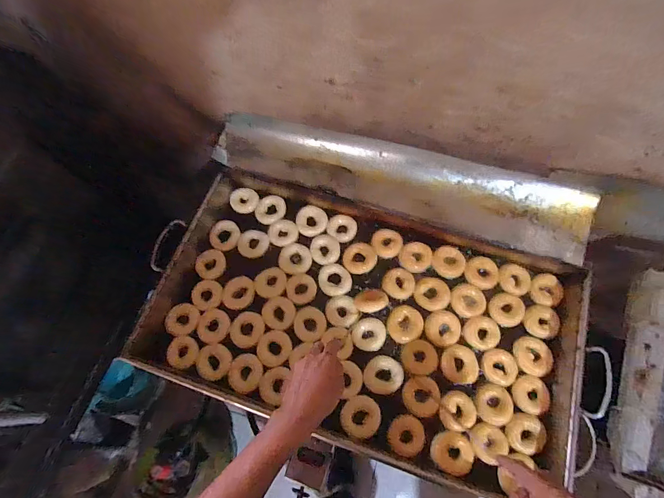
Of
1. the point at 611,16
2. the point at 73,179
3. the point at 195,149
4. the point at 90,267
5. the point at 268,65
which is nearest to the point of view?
the point at 611,16

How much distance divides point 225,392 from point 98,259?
1.701 feet

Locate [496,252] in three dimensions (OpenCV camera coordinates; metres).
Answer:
(0.371, 0.008, 0.773)

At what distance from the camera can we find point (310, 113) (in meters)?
0.742

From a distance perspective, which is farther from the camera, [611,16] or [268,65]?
[268,65]

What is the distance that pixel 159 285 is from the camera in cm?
74.9

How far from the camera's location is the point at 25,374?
29.78 inches

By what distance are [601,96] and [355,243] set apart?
51.4 cm

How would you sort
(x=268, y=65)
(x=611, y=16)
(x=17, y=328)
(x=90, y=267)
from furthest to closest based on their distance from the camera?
(x=90, y=267) > (x=17, y=328) > (x=268, y=65) > (x=611, y=16)

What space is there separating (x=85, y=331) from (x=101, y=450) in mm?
579

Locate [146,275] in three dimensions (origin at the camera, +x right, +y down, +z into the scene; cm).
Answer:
(-56.7, 8.2, 106.5)

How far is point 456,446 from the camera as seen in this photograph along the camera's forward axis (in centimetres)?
64.9

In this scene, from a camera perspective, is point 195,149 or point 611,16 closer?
point 611,16

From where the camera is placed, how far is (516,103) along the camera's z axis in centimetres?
57.4

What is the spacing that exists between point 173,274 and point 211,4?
0.516 meters

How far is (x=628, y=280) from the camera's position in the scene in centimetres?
80.4

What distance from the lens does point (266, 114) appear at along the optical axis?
0.797m

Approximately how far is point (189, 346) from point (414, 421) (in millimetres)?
494

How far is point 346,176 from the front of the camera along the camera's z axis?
31.89 inches

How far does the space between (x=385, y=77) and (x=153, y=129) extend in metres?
0.716

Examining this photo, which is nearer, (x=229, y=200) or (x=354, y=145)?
(x=354, y=145)

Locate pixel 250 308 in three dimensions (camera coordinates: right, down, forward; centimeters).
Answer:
(-18.4, 13.4, 78.2)

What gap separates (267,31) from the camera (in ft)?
1.913
